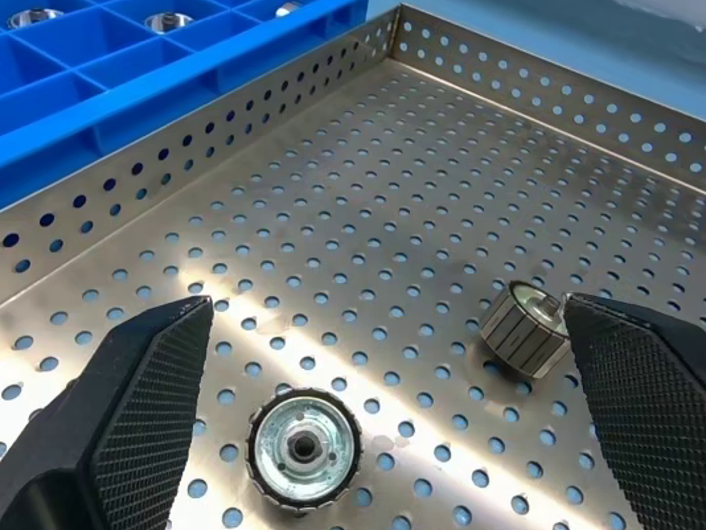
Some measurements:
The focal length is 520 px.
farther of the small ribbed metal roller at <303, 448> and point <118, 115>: point <118, 115>
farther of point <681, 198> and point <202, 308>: point <681, 198>
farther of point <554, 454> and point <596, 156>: point <596, 156>
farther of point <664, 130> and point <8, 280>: point <664, 130>
